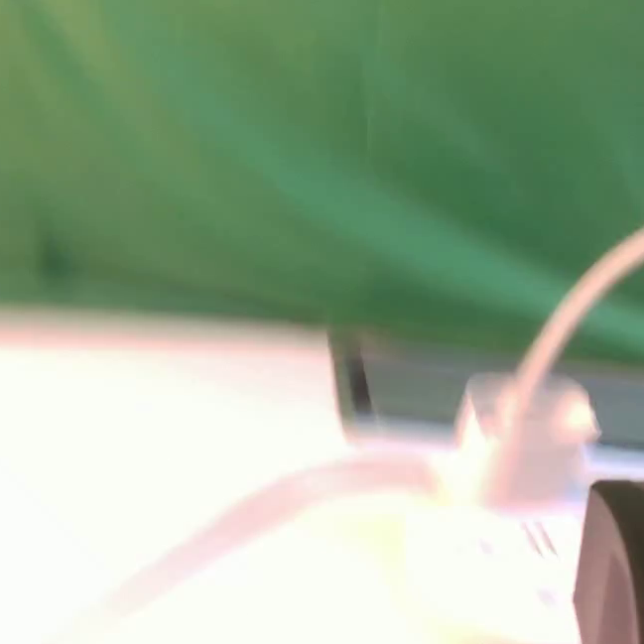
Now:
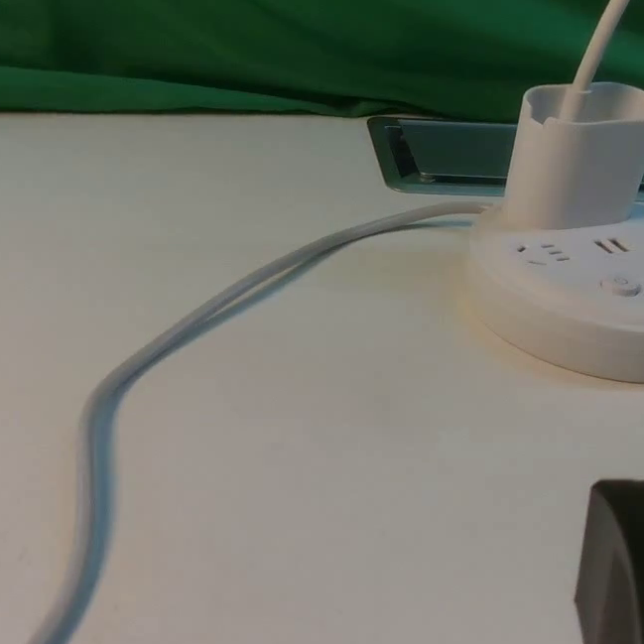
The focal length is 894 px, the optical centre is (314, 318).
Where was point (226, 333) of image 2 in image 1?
[174, 609]
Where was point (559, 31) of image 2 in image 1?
[509, 280]
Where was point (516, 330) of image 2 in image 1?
[447, 625]
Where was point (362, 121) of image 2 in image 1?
[325, 340]
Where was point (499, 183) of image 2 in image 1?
[449, 426]
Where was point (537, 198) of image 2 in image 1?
[477, 486]
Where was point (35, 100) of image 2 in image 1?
[18, 305]
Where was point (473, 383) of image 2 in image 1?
out of view
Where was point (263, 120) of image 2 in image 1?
[234, 335]
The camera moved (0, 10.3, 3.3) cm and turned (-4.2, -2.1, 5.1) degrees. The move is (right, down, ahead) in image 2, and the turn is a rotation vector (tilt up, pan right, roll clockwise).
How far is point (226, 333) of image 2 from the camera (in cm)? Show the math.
Same point in image 1: (174, 609)
Lens distortion: small
Without the rotation = (174, 609) rotated by (4.2, 2.1, -5.1) degrees = (233, 547)
Shift in y = 547 - 333 = 214 px
Pixels from centre = 547 - 318 = 229 px
Depth = (focal length × move down - pixels from centre × move ahead) / shift = (894 × 10.3 - 229 × 3.3) / 214 = (9208.2 - 755.7) / 214 = 8452.5 / 214 = 39.5 cm
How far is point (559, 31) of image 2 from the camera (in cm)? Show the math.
Same point in image 1: (509, 280)
Lens distortion: small
Without the rotation = (509, 280) rotated by (4.2, 2.1, -5.1) degrees = (538, 195)
Shift in y = 195 - 31 = 164 px
Pixels from centre = 195 - 318 = -123 px
Depth = (focal length × move down - pixels from centre × move ahead) / shift = (894 × 10.3 - (-123) × 3.3) / 164 = (9208.2 - (-405.9)) / 164 = 9614.1 / 164 = 58.6 cm
